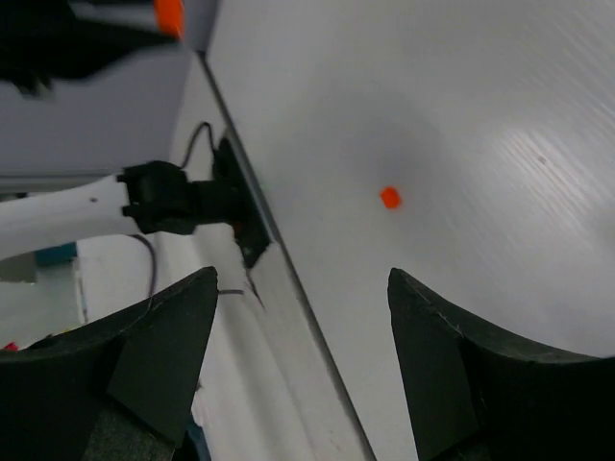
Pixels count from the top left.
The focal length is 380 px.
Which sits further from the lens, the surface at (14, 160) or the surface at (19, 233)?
surface at (14, 160)
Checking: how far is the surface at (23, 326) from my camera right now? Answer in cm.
172.0
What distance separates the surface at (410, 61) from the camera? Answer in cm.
28.0
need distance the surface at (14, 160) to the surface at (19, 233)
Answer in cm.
39.6
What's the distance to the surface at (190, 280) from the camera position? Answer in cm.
12.3
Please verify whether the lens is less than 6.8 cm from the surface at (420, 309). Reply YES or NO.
NO.
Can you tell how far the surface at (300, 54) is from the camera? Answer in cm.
39.8
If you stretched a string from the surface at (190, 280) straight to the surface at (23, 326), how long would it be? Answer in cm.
210.7
